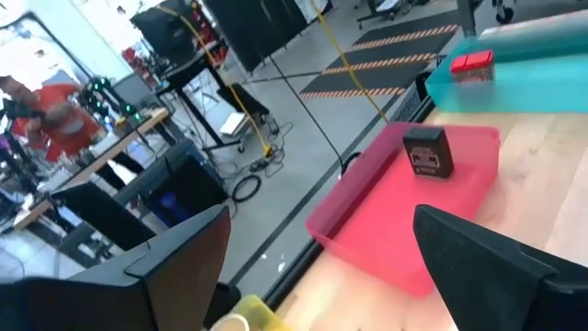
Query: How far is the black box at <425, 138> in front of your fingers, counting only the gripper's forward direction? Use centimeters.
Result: 32.7 centimetres
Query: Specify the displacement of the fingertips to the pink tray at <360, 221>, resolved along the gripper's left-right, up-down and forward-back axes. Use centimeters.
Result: 9.2 centimetres right, 19.0 centimetres down, 32.9 centimetres forward
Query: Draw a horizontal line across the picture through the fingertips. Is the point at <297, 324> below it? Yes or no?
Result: yes
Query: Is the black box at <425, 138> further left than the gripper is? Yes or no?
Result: no
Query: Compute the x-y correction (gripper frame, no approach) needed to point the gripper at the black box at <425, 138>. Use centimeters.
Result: 17.8 centimetres right, 5.1 centimetres down
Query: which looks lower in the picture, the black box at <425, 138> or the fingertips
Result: the fingertips
